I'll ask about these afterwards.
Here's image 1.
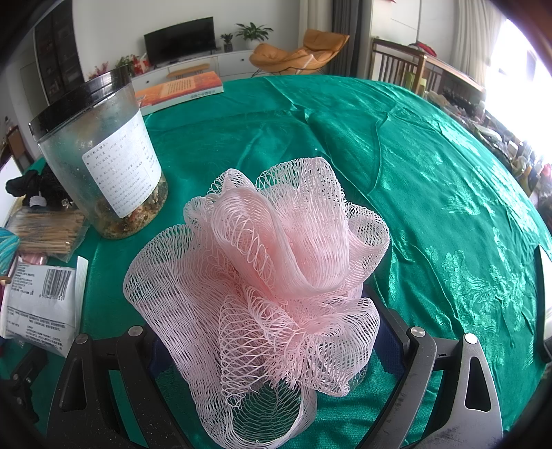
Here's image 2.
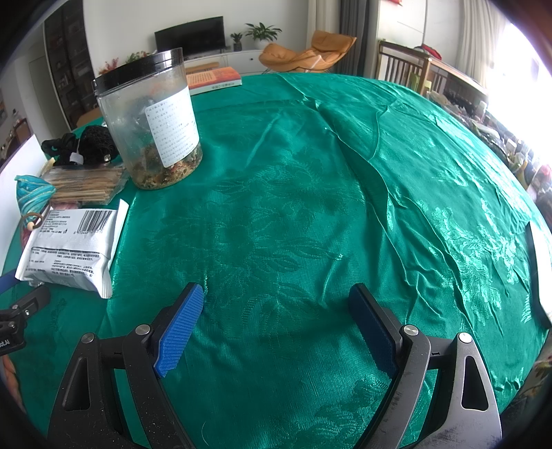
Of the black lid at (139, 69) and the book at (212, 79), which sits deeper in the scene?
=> book
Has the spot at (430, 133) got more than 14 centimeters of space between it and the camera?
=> Yes
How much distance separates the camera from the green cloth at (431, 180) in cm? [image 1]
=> 18.2
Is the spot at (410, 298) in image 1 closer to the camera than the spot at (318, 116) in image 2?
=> Yes
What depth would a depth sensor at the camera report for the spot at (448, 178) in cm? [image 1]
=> 18.8
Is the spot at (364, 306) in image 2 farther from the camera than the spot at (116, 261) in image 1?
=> No
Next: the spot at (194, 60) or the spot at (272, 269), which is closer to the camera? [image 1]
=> spot at (272, 269)
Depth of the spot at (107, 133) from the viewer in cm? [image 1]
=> 8.9
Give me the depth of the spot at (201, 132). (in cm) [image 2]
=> 24.0
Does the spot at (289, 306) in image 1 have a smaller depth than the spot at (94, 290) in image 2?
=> Yes
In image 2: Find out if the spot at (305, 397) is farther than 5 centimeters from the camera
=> Yes
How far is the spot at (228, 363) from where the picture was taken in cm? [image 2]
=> 9.5
